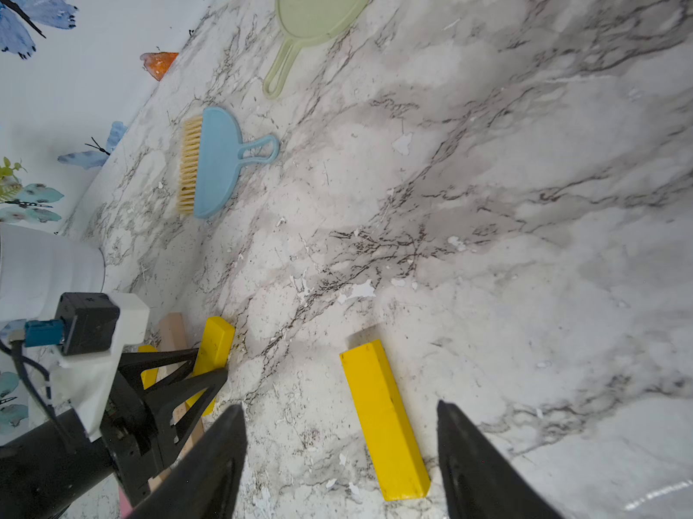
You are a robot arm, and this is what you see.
Q1. Work out how far left or right the yellow block @ (384,420) is from the claw. Give it in centimeters.
A1. For the yellow block @ (384,420): 3.3 cm to the right.

Q2. How far does the hand need to go straight ahead to be even with the yellow block @ (384,420), in centimeters?
A2. That'd be 6.6 cm.

